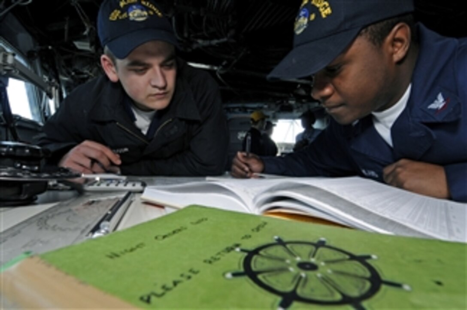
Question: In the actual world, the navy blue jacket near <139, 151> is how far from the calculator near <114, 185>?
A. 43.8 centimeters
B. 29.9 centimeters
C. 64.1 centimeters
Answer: A. 43.8 centimeters

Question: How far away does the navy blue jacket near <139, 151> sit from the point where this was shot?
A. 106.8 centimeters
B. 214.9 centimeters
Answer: A. 106.8 centimeters

